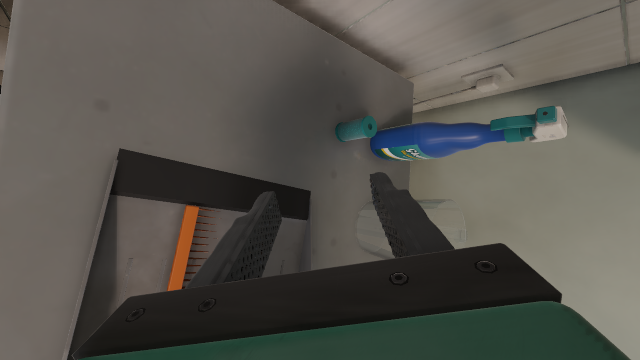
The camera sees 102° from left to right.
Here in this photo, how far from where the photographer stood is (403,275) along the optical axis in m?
0.065

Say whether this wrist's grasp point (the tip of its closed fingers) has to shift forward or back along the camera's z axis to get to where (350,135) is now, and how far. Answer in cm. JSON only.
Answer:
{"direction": "forward", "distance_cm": 23.5}

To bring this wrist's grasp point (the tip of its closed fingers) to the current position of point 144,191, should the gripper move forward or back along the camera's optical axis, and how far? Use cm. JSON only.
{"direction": "forward", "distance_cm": 8.1}

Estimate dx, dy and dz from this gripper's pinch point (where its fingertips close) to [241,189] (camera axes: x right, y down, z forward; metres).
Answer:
(-0.104, -0.001, 0.149)

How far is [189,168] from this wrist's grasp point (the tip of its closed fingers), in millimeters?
191

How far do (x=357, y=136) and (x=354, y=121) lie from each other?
0.024 metres

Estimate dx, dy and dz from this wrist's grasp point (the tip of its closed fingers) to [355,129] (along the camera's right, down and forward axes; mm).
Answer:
(52, -92, 221)

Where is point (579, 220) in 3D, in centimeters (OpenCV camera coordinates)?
(56.1, 8.7, 56.3)

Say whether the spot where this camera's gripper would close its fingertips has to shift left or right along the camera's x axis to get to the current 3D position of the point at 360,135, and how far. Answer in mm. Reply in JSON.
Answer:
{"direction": "right", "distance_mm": 60}

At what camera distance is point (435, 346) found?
0.046 metres

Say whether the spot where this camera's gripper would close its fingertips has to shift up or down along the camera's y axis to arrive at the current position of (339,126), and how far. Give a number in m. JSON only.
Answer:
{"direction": "up", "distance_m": 0.103}

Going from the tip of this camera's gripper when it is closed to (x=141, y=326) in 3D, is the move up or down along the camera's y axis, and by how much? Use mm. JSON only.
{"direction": "down", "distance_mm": 25}

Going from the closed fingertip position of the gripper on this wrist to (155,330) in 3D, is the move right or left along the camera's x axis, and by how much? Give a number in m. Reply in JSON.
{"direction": "left", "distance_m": 0.044}

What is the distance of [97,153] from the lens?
24.8 centimetres

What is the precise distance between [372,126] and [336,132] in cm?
6.3

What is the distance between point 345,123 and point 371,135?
0.051m

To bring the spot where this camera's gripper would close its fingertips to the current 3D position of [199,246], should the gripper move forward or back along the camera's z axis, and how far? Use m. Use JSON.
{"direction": "forward", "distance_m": 0.116}

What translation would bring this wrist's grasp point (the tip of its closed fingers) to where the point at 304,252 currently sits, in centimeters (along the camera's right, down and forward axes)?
(-2.6, 9.5, 20.1)

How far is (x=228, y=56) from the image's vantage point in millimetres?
327

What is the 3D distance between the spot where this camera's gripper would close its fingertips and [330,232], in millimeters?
260
